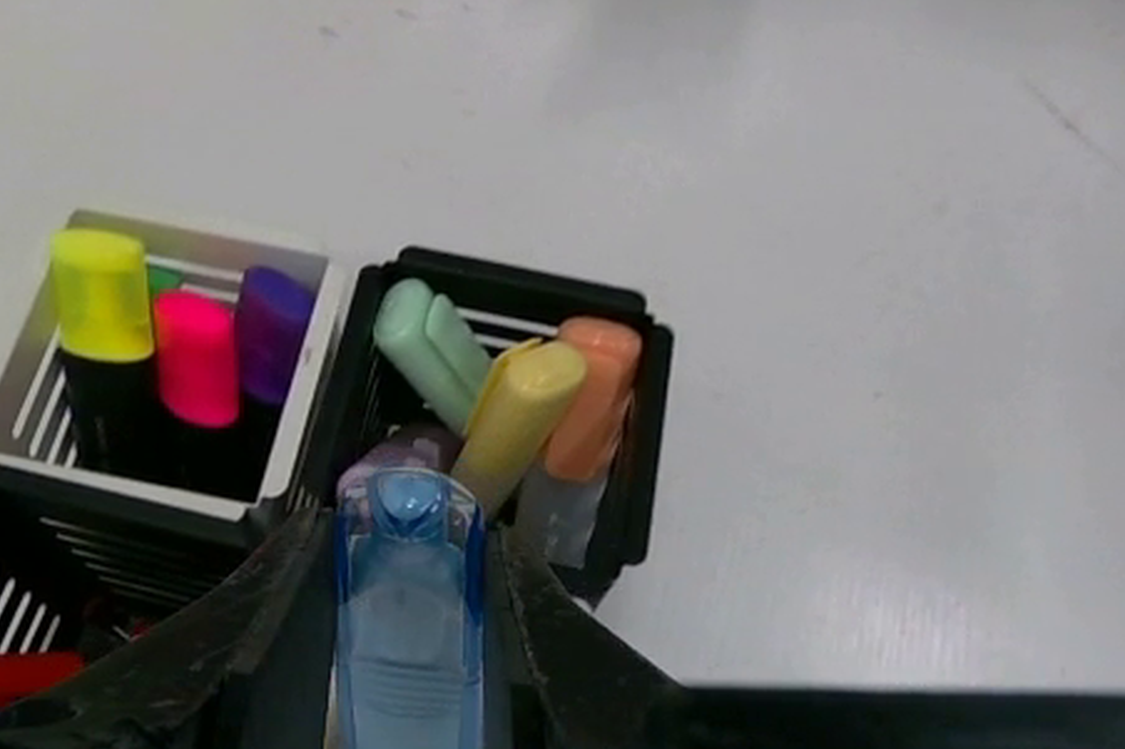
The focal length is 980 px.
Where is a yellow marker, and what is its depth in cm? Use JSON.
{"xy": [533, 379], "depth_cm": 24.1}
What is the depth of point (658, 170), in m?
0.417
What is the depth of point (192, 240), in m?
0.271
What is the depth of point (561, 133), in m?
0.423
